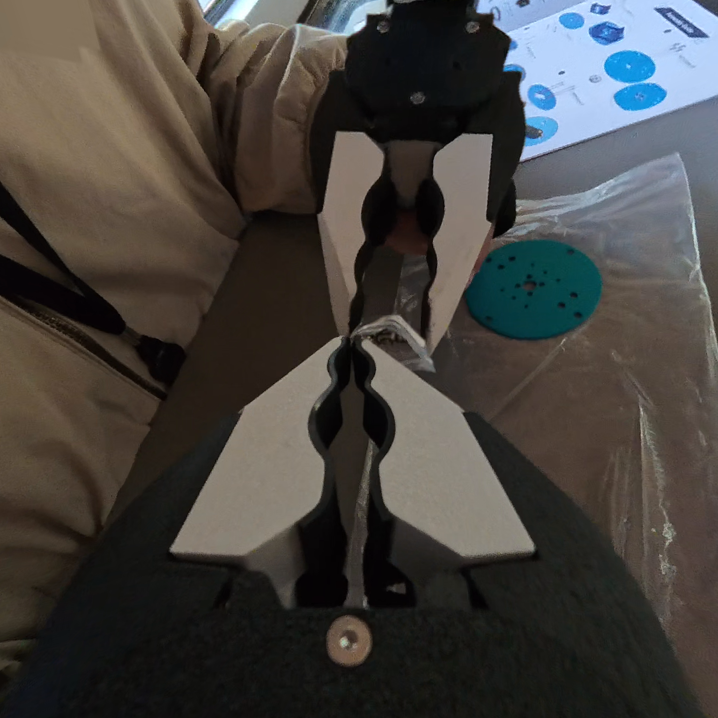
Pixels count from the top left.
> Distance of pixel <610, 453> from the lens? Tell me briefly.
18.3 cm, roughly.
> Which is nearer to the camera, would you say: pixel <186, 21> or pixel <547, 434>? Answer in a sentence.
I'd say pixel <547, 434>.
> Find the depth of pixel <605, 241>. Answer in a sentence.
I'd estimate 24.9 cm.
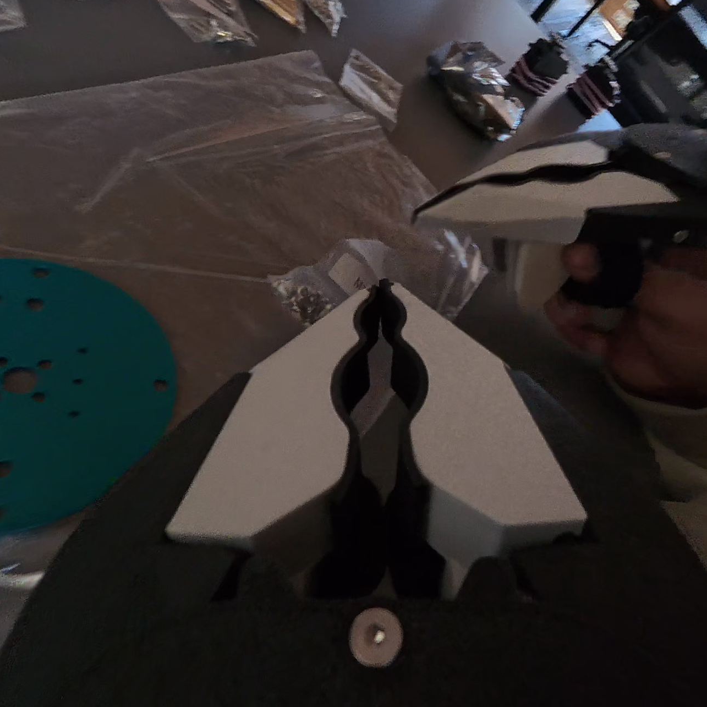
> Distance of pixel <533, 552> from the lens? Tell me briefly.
6.2 cm, roughly.
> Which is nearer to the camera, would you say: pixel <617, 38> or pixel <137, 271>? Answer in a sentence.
I'd say pixel <137, 271>.
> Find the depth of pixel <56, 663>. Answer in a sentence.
I'd estimate 5.6 cm.
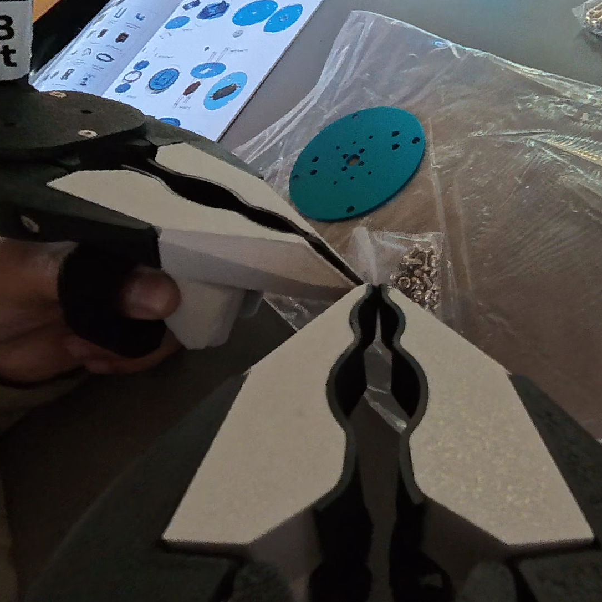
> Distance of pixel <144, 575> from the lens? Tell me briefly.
6.2 cm, roughly.
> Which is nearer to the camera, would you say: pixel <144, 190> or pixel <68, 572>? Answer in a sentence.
I'd say pixel <68, 572>.
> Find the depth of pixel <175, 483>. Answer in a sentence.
I'd estimate 7.5 cm.
